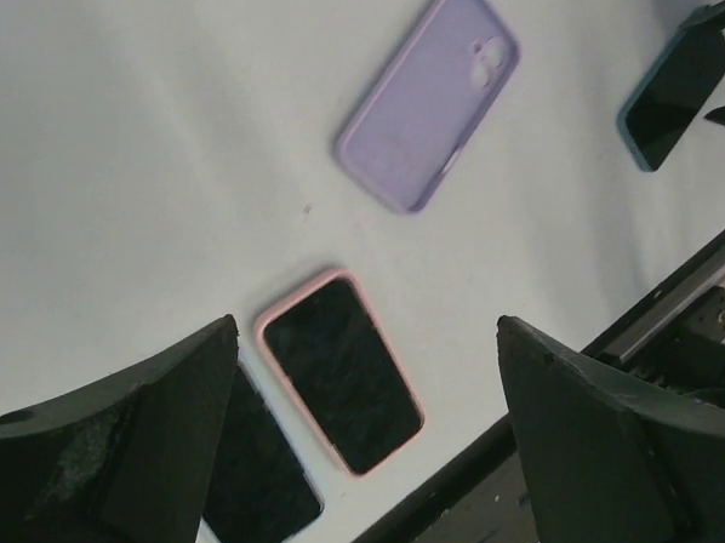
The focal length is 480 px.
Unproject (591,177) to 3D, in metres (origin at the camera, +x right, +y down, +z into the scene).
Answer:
(0.196, -0.081, 0.400)

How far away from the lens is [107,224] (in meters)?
0.250

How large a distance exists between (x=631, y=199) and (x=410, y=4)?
27.4 centimetres

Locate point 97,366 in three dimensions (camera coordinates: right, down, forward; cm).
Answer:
(-14.6, 5.2, 26.2)

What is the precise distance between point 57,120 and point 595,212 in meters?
0.398

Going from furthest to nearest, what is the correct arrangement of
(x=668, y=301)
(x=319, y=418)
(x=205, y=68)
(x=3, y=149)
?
(x=668, y=301) → (x=319, y=418) → (x=205, y=68) → (x=3, y=149)

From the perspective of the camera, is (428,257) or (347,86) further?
(428,257)

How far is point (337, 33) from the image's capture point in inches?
11.06

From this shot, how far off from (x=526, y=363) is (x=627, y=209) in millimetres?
378

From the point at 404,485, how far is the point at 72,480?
35.1 centimetres

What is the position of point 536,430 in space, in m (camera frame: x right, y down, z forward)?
(0.042, 0.039, 0.114)

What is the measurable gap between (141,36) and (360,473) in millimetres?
306

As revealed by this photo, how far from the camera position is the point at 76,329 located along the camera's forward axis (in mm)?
253

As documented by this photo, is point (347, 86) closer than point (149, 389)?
No

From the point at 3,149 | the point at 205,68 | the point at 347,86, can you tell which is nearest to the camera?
the point at 3,149

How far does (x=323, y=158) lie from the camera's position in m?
0.293

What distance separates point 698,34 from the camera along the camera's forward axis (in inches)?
16.10

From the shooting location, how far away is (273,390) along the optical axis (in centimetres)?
30.5

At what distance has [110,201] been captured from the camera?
0.815 feet

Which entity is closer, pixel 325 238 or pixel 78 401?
pixel 78 401

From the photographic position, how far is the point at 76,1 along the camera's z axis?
22.5 cm

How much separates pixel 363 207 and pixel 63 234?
0.556 feet

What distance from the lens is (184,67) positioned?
25.0 centimetres
